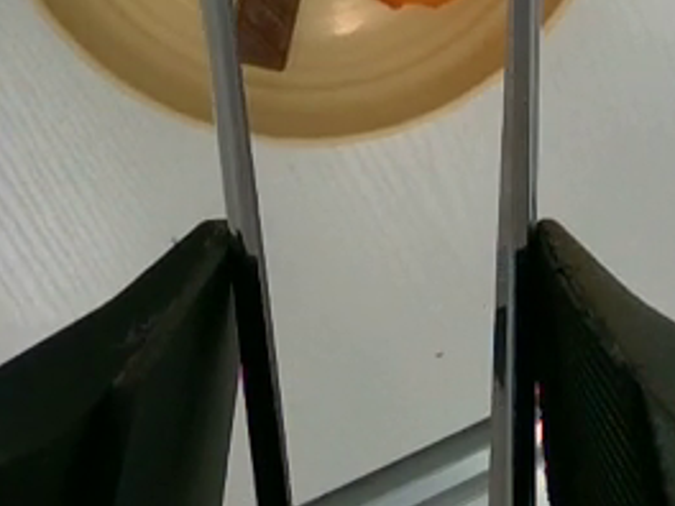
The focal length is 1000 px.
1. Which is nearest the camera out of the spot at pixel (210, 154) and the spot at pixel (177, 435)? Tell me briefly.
The spot at pixel (177, 435) is closest.
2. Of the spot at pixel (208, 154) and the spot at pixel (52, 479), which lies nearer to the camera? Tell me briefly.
the spot at pixel (52, 479)
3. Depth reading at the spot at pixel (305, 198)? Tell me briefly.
Maybe 0.366 metres.
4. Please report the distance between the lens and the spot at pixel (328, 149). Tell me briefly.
Depth: 0.358 metres.
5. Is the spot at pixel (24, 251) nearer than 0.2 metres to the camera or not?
no
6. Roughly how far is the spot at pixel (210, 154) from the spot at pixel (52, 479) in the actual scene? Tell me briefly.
About 0.294 metres apart.
